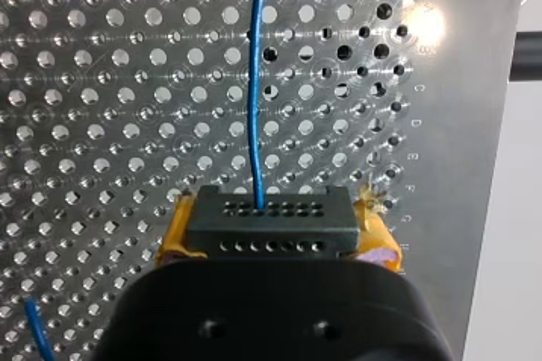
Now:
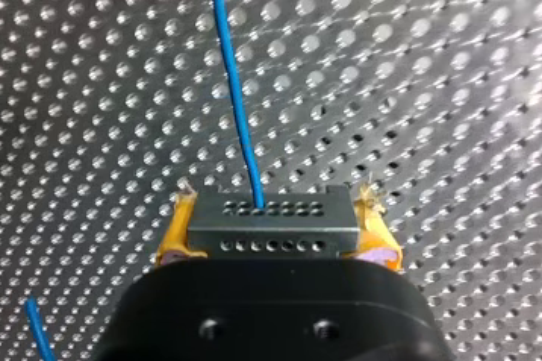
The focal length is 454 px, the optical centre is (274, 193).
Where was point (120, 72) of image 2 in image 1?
out of view
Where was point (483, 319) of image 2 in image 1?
out of view
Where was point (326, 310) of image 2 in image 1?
on the gripper
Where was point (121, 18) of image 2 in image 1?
out of view
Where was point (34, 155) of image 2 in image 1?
out of view
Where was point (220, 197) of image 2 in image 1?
on the gripper
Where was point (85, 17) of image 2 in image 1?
out of view
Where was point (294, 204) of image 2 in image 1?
on the gripper
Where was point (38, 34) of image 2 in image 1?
out of view
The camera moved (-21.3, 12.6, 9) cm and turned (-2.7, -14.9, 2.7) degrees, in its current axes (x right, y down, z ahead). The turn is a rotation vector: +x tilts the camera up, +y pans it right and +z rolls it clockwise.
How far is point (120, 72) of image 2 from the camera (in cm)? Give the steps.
In image 1: out of view, so can't triangulate
Estimated depth ~ 29.5 cm
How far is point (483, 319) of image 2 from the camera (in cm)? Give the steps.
In image 1: out of view, so can't triangulate
Estimated depth ~ 31.0 cm
